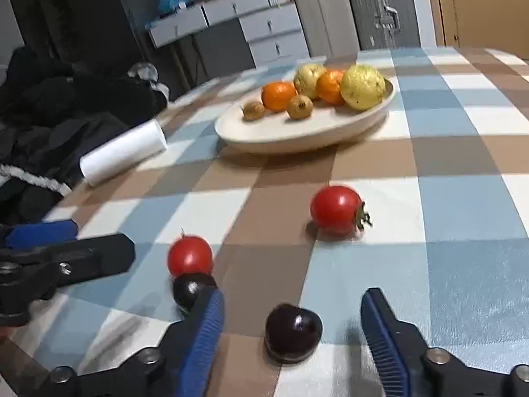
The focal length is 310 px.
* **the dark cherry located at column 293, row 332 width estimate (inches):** 0.9
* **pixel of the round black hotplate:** not in frame
